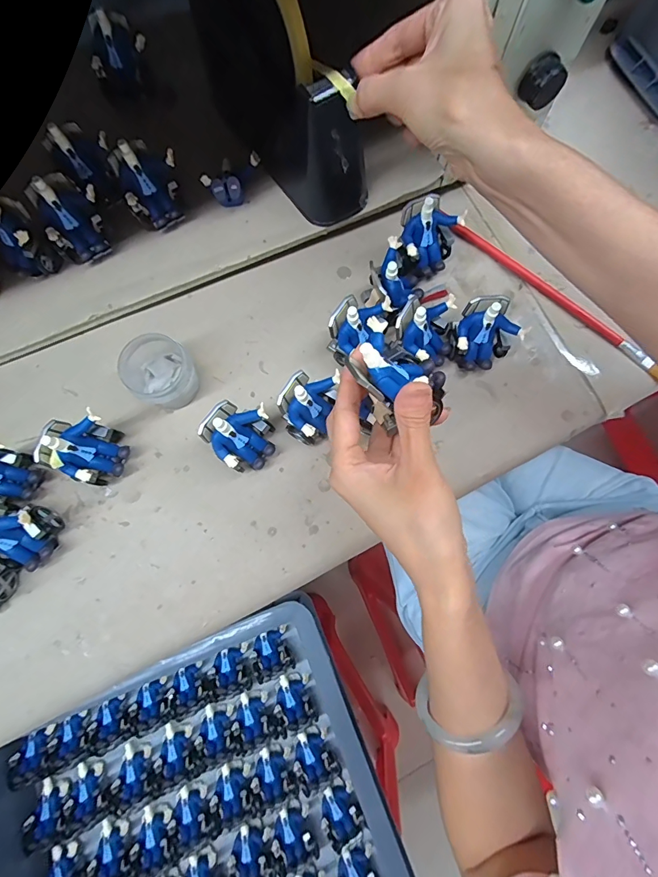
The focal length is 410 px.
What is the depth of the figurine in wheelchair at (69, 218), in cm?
34.2
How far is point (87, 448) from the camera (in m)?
0.303
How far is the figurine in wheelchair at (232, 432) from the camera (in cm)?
32.9
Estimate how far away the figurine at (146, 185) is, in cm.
34.8
